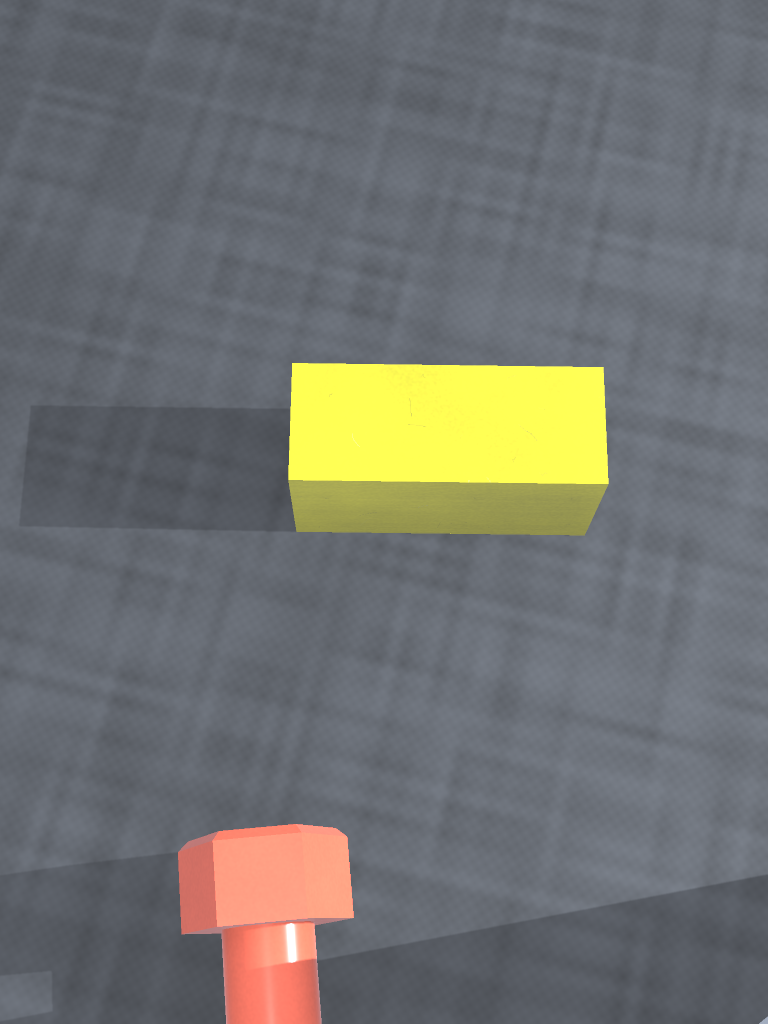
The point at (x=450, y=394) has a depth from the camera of 0.314 metres.
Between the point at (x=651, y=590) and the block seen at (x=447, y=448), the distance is 0.065 metres.
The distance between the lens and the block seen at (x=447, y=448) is 0.310 metres.
